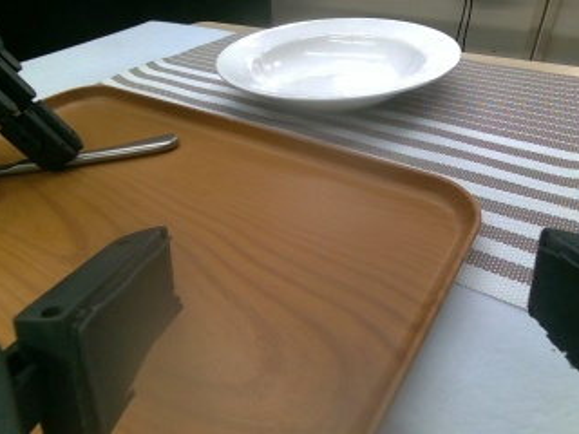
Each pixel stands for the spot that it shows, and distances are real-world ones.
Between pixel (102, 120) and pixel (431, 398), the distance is 13 in.
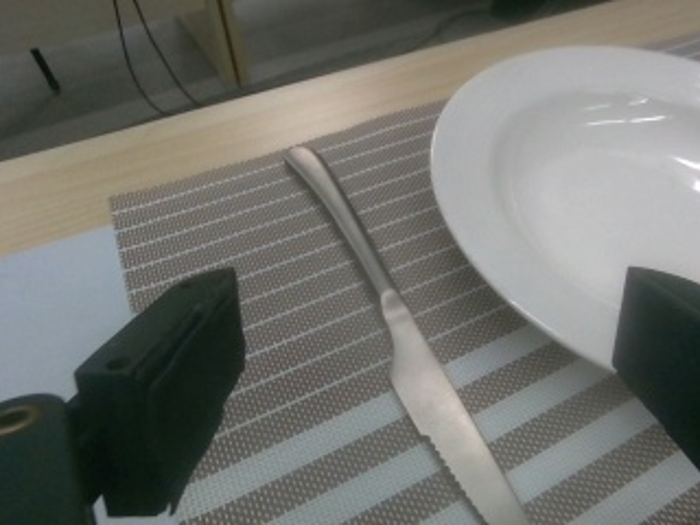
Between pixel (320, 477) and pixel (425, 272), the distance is 4 in.
